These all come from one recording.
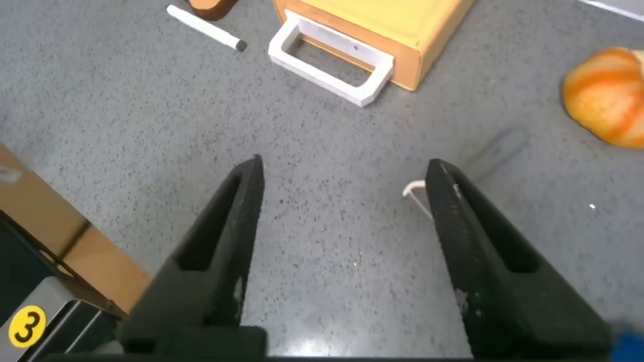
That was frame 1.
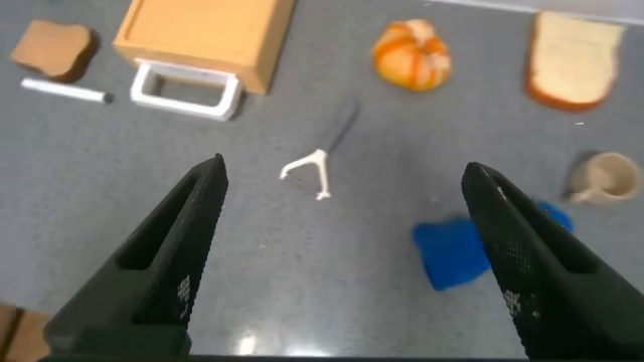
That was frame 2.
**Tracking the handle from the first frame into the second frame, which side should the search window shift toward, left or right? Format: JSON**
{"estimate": "left"}

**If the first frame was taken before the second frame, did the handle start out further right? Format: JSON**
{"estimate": "yes"}

